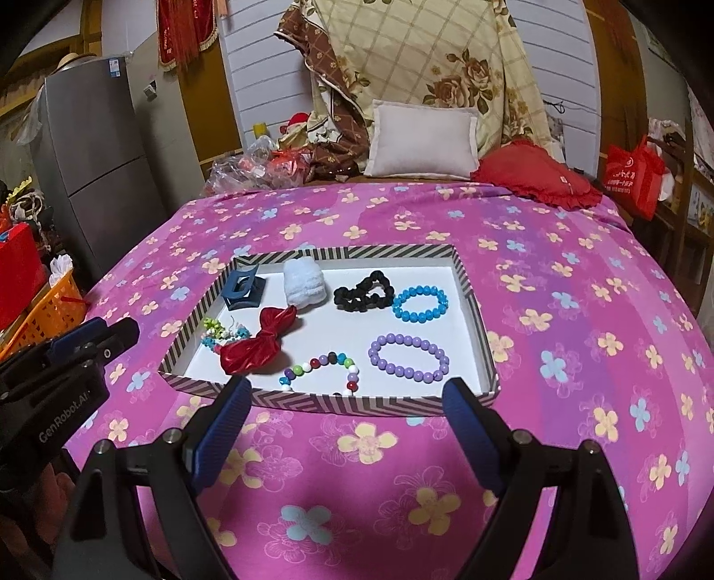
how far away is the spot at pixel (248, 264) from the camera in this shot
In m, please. 0.406 m
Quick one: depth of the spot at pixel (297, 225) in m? 0.553 m
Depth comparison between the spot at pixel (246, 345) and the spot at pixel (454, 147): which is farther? the spot at pixel (454, 147)
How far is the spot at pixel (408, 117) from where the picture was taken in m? 0.831 m
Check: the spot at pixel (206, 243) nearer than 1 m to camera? yes
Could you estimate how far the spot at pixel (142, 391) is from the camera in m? 0.264 m
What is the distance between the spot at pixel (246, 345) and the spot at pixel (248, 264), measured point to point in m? 0.172 m
